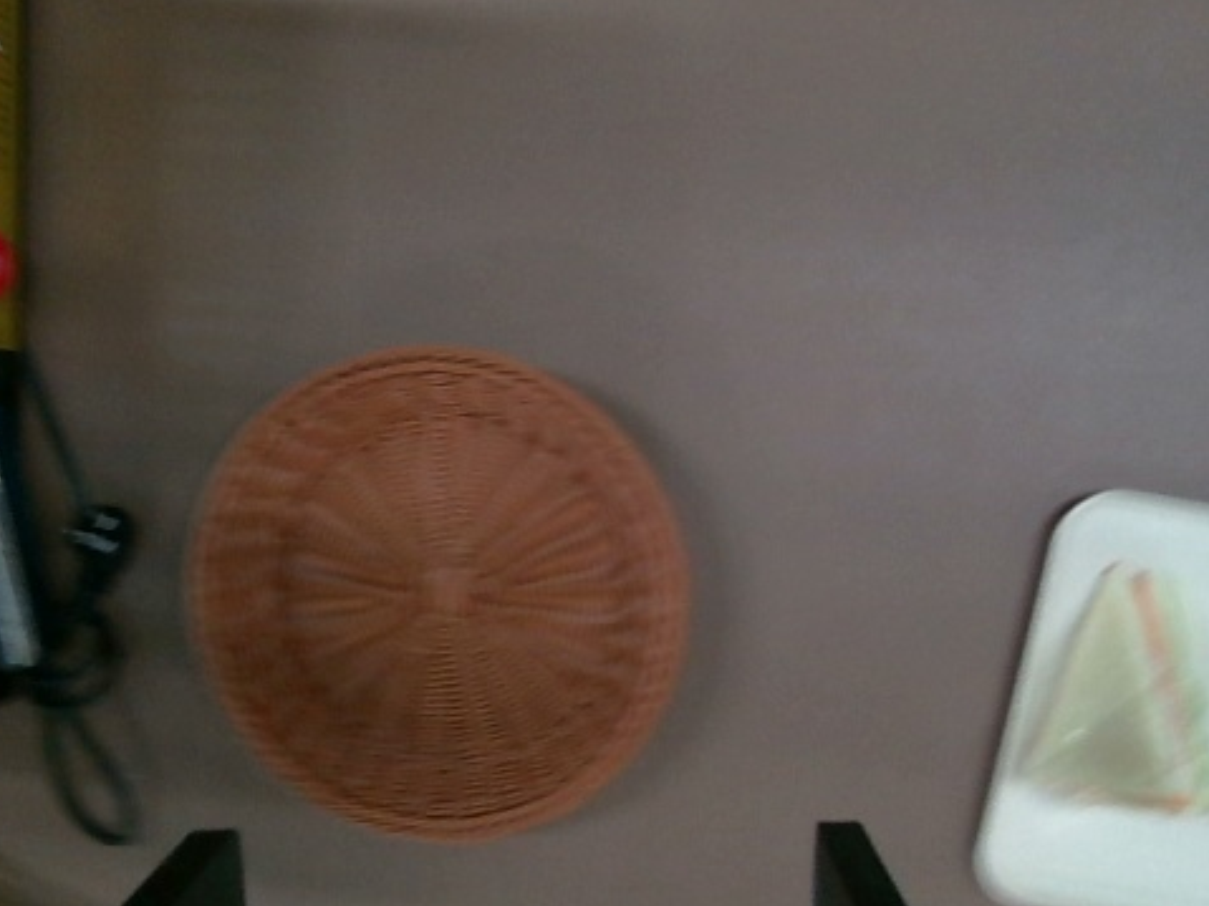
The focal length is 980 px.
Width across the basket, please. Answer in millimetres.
297 millimetres
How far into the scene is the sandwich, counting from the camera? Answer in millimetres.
598 millimetres
